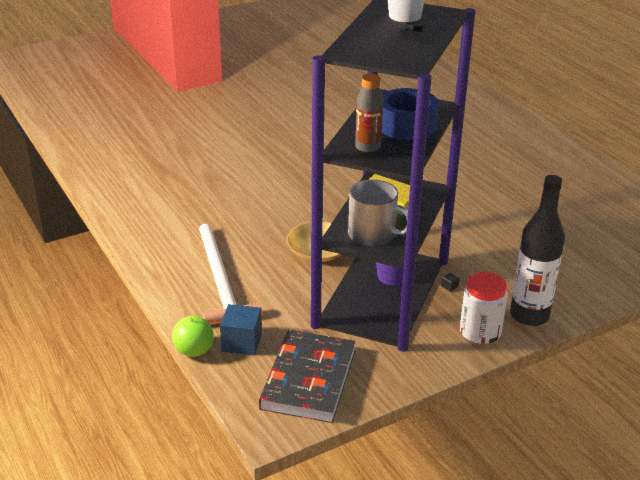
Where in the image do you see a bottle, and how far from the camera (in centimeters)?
(369, 114), 156.6 centimeters

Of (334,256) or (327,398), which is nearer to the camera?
(327,398)

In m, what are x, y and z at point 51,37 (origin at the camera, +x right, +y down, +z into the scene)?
(-1.349, -1.018, 4.794)

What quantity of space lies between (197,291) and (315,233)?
0.336m

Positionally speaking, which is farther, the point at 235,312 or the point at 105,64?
the point at 105,64

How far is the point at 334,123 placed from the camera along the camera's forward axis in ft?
8.069

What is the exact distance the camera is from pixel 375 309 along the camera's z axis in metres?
1.828

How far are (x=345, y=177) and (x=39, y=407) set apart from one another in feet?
3.724

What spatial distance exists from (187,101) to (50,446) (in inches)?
39.17

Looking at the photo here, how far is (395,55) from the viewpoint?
149.8cm

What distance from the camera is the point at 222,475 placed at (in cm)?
248.3

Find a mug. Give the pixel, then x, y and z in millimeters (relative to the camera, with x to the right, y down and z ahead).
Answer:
[374, 217], at (95, -39, 1655)

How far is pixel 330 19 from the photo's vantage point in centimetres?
303.3

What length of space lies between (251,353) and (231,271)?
258 mm

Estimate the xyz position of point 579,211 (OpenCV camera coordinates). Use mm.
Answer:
(580, -64, 2132)

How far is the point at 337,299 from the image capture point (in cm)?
185.1

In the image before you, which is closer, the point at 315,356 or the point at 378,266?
the point at 315,356

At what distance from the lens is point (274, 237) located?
6.676ft

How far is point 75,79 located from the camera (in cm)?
265.5
